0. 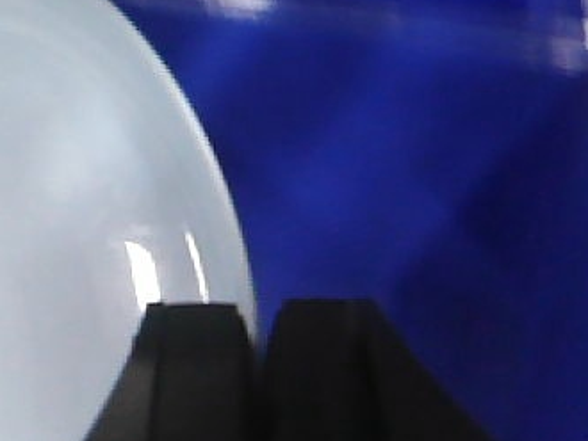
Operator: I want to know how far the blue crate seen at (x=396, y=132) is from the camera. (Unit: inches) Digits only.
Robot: 19.6
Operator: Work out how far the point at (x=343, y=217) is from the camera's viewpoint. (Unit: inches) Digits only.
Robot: 21.2
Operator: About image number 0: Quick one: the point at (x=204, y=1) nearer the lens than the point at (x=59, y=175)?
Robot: no
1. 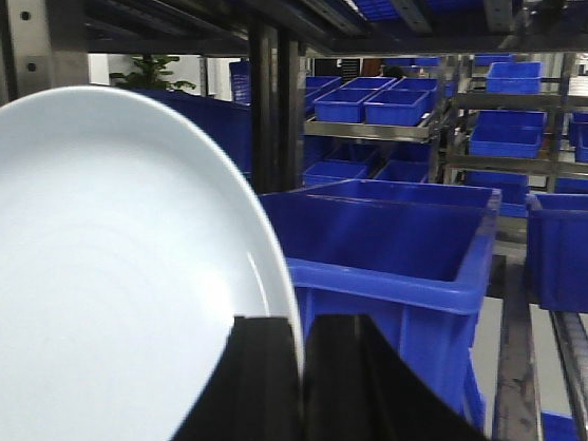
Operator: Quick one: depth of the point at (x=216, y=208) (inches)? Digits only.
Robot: 6.7
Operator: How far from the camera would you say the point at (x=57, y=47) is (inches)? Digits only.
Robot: 20.3
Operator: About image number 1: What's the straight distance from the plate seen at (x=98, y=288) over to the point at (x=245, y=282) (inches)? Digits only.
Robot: 2.0
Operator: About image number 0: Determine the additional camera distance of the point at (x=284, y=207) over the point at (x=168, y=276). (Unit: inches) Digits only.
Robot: 15.2
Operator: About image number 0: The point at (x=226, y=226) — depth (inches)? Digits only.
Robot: 6.0
